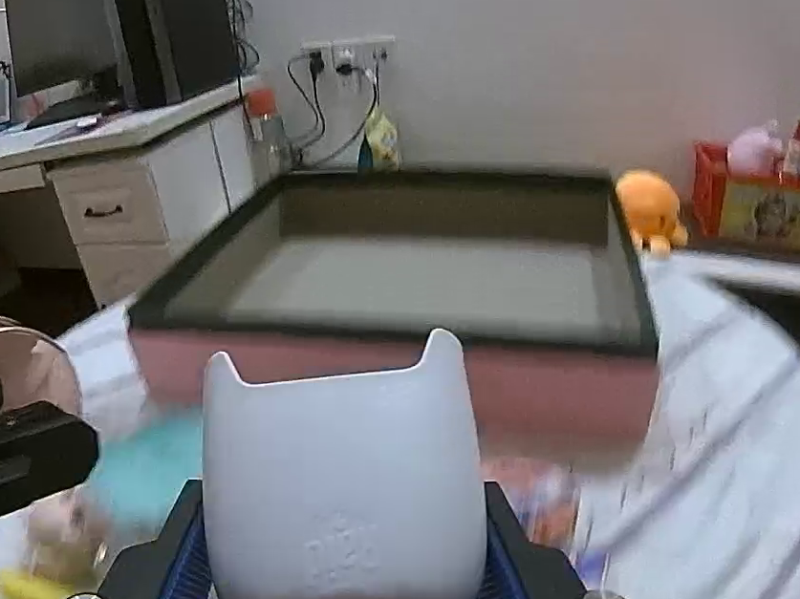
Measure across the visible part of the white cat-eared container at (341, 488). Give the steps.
Physical size ≈ 4.6 cm
Edges: (204, 506), (481, 476)
Size in the image = √((481 - 204)² + (506 - 476)²) = 279 px
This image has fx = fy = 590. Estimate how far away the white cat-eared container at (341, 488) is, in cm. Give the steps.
Depth = focal length · physical size / size in the image = 590 · 4.6 / 279 = 9.7 cm
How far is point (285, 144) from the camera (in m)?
1.467
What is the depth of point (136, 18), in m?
1.115
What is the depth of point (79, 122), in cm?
125.7
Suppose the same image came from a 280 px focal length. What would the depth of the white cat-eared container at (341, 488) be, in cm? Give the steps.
Depth = focal length · physical size / size in the image = 280 · 4.6 / 279 = 4.6 cm
